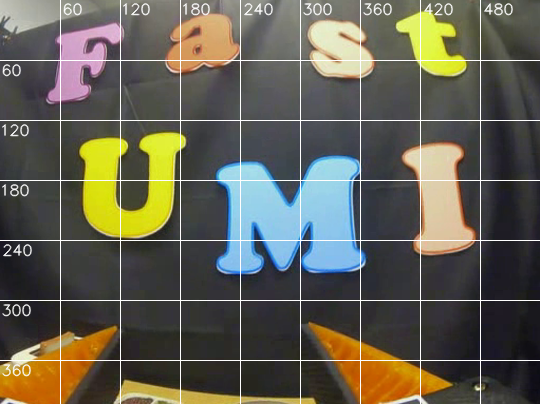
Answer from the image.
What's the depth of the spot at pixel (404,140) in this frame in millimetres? 825
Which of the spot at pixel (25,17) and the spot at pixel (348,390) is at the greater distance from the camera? spot at pixel (25,17)
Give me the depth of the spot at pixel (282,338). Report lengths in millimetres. 770
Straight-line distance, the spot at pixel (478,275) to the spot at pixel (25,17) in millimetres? 2091
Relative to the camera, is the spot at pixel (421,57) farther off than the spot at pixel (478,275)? Yes
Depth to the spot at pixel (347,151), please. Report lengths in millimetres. 835
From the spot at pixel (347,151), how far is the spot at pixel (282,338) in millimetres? 542
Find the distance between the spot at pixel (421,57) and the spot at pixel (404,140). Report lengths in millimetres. 319
